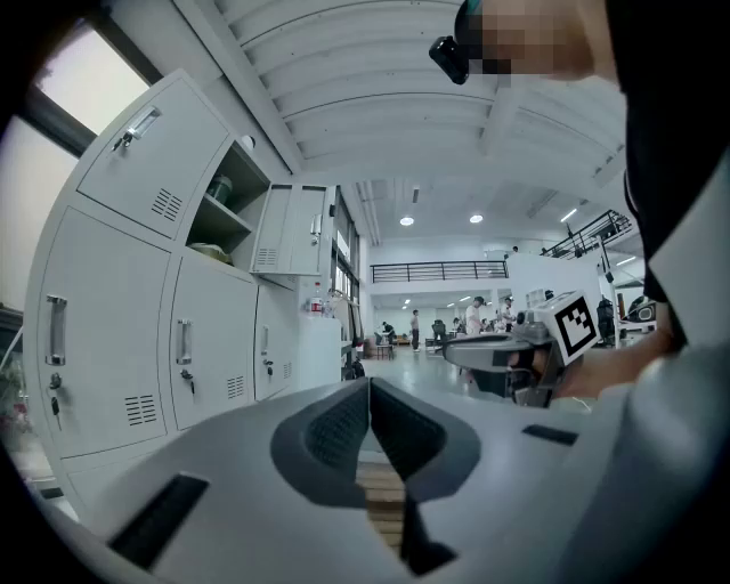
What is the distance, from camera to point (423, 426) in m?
0.062

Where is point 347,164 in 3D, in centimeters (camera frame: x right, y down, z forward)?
(-17.4, -121.7, 140.5)

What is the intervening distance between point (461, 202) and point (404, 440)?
19.835ft

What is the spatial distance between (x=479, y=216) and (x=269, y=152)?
6137 millimetres

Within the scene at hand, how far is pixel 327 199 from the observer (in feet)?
2.217

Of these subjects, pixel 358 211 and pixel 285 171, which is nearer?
pixel 285 171

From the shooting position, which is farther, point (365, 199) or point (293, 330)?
point (365, 199)

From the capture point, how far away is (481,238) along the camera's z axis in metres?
5.756

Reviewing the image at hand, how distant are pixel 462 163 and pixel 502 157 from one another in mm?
448

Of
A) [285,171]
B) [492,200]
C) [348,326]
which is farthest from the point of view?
[492,200]

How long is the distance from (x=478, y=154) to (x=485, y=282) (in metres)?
5.293

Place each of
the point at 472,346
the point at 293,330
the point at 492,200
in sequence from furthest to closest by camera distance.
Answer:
the point at 492,200, the point at 293,330, the point at 472,346

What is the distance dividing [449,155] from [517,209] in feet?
17.001

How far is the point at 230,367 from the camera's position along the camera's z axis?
41.6cm

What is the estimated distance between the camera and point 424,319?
18.621ft

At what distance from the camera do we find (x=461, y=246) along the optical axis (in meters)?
5.828

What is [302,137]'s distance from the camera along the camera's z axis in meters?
1.265

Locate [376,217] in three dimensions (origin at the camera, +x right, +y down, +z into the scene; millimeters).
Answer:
(379, -2560, 5512)

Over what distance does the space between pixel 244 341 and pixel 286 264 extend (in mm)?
301

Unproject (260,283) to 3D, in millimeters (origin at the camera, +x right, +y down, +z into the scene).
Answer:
(-391, -36, 584)

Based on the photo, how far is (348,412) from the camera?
82 millimetres

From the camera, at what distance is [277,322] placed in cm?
67.2

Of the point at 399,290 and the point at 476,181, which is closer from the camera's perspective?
the point at 476,181
